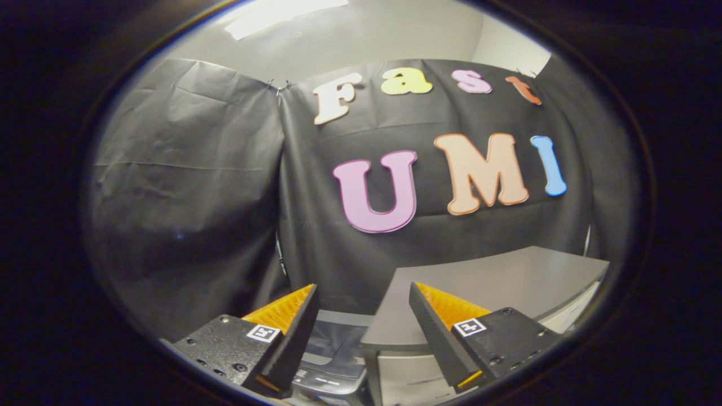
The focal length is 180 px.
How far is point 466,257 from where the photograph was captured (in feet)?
1.226

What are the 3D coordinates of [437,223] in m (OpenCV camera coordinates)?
(0.162, 0.034, 0.395)

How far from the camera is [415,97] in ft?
1.368

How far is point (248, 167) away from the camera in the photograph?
523 millimetres

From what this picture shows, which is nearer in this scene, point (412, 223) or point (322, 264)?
point (412, 223)

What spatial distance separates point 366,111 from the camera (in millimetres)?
454

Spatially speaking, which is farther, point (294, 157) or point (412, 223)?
point (294, 157)

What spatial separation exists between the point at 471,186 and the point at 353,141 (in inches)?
12.75

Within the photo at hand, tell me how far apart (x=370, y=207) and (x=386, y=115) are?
0.288 meters

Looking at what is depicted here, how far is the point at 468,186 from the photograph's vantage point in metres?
0.368

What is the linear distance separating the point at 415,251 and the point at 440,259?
2.56 inches

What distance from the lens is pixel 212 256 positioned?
1.341 feet

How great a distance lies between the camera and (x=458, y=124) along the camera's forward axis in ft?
1.231

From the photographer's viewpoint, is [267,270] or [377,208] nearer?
[377,208]

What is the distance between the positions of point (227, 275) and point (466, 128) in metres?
0.840

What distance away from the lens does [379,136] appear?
1.431 ft

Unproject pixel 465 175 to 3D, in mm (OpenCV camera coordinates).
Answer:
(224, -92, 370)

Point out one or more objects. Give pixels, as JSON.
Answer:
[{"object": "washing machine", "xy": [333, 361]}, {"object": "grey table", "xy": [507, 282]}, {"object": "black cloth wall", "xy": [186, 186]}]
